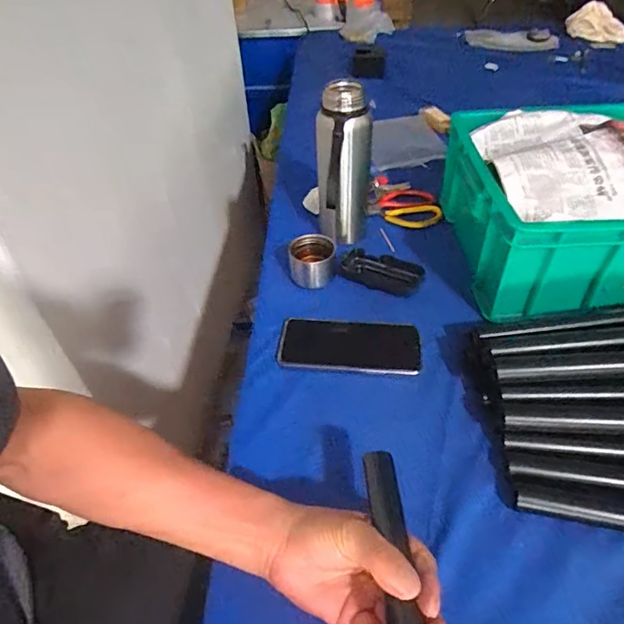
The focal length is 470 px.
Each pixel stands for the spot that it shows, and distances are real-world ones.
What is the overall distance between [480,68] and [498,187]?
881 millimetres

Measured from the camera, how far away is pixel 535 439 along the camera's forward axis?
1.456 ft

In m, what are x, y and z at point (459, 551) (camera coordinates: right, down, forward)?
(0.123, 0.199, 0.393)

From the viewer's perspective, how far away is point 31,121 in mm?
453

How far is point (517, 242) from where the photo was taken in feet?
1.63

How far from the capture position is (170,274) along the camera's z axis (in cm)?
98.7

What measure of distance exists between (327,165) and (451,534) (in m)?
0.46

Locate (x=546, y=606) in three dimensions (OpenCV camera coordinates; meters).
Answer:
(0.181, 0.227, 0.364)

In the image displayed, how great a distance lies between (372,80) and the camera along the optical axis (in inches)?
47.37

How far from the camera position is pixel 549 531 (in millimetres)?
400

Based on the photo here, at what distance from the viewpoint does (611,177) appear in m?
0.54

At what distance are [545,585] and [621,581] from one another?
60mm

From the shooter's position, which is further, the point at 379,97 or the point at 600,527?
the point at 379,97

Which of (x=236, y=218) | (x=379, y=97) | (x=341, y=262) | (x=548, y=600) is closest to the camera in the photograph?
(x=548, y=600)

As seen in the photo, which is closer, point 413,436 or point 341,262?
point 413,436

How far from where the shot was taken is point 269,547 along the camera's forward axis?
1.184ft

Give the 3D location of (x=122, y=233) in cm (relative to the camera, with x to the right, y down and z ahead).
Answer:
(-31.6, -13.1, 78.5)

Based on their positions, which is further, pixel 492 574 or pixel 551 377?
pixel 551 377

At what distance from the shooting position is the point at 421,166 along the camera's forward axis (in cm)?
88.4

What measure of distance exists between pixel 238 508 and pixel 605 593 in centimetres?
29.4

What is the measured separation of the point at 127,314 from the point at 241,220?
2.378 ft

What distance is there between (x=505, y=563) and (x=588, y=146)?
1.572ft

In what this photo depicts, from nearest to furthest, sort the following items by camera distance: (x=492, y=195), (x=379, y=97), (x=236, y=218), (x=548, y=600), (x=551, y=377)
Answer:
(x=548, y=600) → (x=551, y=377) → (x=492, y=195) → (x=379, y=97) → (x=236, y=218)
